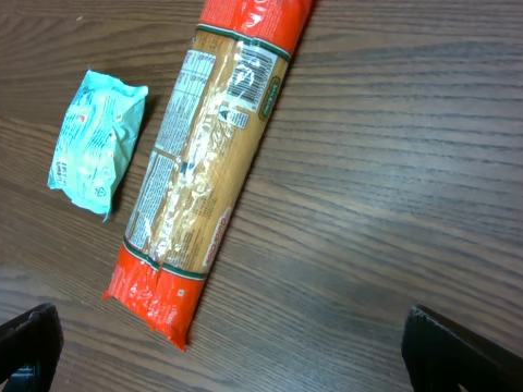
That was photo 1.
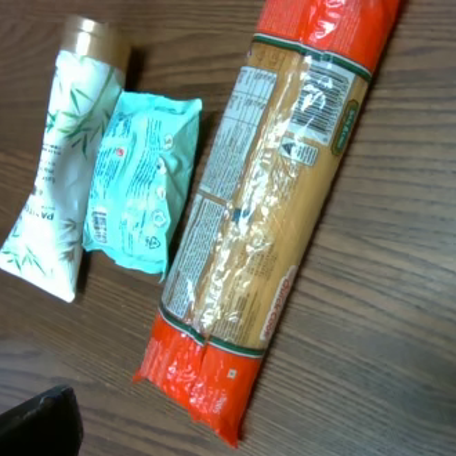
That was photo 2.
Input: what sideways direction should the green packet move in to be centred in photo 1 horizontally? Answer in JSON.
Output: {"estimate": "right"}
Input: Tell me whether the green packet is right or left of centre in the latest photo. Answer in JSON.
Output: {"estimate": "left"}
